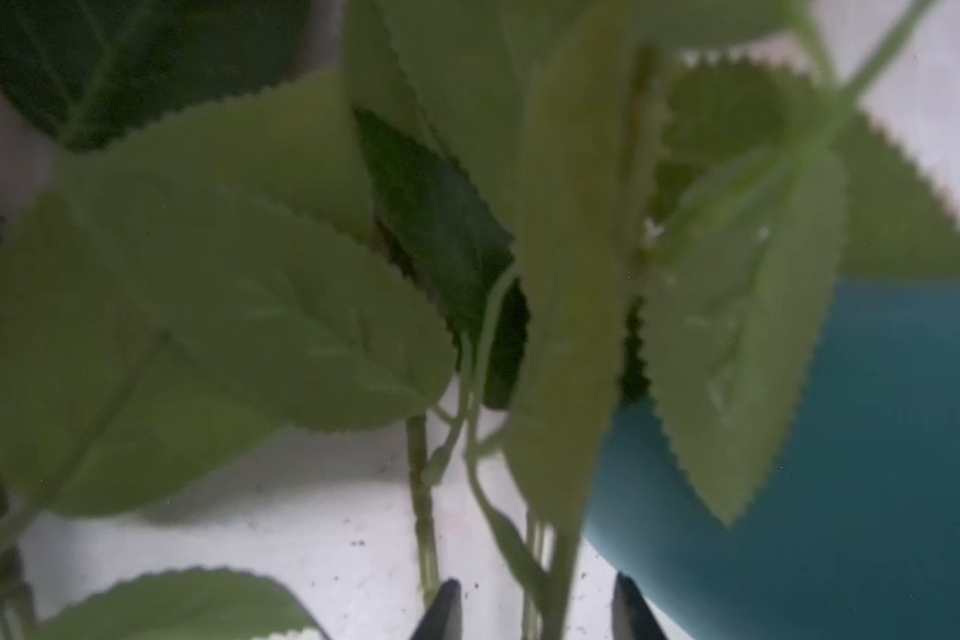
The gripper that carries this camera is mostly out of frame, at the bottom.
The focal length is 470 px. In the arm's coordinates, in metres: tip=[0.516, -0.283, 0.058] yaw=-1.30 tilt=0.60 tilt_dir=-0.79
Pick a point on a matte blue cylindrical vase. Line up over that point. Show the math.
Matte blue cylindrical vase: pixel (952, 591)
Where the gripper would land: (477, 528)
Offset right in the image ≈ 0.020 m
Offset up in the image ≈ 0.032 m (measured in the arm's xy plane; from this camera angle, the point appears below the landing spot)
Image right, in the arm's axes = (cos(yaw), sin(yaw)) = (cos(-1.30), sin(-1.30)) = (0.267, -0.964)
Image up, in the arm's axes = (-sin(yaw), cos(yaw)) = (0.964, 0.267)
Move = offset right · image right + offset up · image up = 0.020 · (0.267, -0.964) + 0.032 · (0.964, 0.267) = (0.036, -0.011) m
New position = tip + move = (0.516, -0.283) + (0.036, -0.011) = (0.552, -0.294) m
Length of the move = √(0.036² + (-0.011)²) = 0.038 m
Lined up already (within 0.02 m)? 0.038 ≥ 0.02, so no
